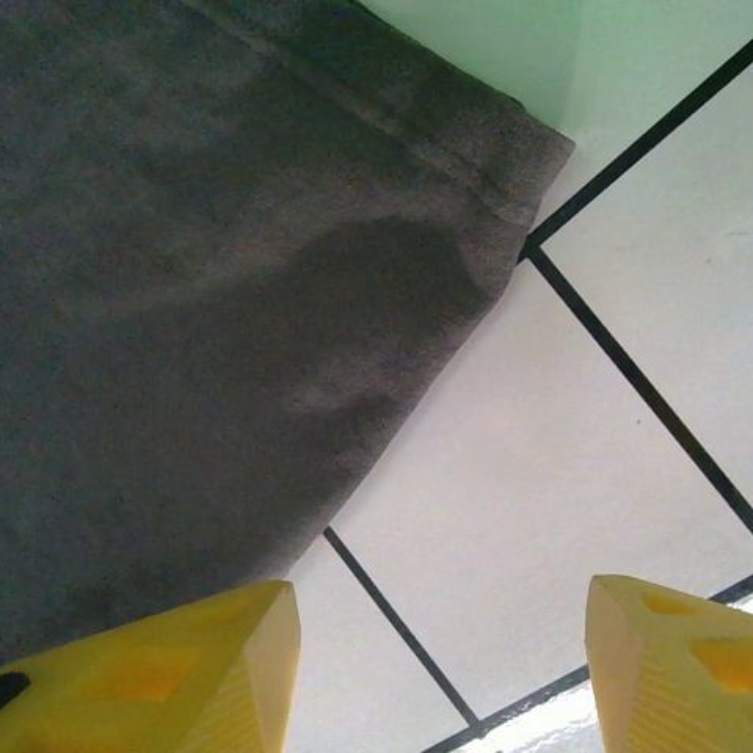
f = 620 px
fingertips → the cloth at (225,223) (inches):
5.3
